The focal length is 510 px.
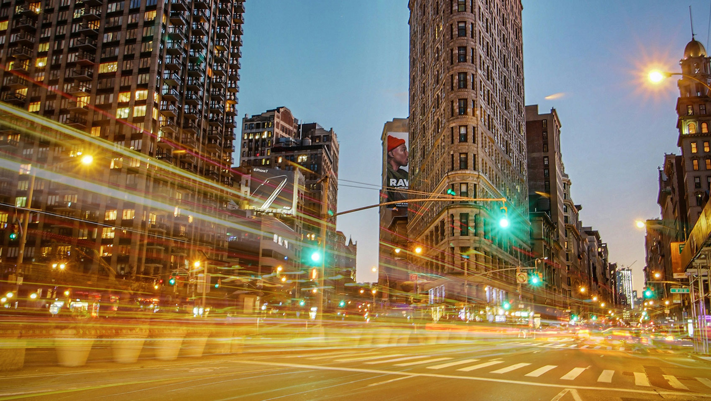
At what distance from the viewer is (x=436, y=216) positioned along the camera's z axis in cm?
7631

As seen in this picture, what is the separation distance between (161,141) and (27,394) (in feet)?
232

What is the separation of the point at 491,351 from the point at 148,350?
696 inches

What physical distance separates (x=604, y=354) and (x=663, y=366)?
8.06 m

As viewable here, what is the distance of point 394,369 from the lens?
15.9 meters

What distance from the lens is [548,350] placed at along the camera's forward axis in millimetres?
31000

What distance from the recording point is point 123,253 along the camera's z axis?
70.3 meters

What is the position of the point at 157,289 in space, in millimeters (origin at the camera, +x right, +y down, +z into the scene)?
(-23584, 10562, 60719)

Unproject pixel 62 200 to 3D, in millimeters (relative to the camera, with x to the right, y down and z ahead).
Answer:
(-42254, 30, 73688)

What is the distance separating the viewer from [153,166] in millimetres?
73688

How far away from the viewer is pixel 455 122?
7031cm

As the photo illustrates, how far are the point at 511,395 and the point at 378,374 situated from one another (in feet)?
14.4

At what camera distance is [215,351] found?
836 inches

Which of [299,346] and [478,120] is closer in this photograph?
[299,346]

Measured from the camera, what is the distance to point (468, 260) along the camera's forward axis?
6256 cm

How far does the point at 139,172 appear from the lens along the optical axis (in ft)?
237

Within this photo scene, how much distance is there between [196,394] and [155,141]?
233ft

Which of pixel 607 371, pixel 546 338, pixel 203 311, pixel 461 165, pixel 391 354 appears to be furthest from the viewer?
pixel 461 165

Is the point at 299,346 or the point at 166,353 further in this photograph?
the point at 299,346

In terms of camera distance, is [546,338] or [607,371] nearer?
[607,371]

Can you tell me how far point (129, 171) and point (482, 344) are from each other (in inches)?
2201

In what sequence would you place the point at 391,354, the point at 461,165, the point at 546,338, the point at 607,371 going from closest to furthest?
the point at 607,371, the point at 391,354, the point at 546,338, the point at 461,165

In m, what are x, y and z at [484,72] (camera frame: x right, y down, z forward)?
(19.11, -18.99, 75.44)
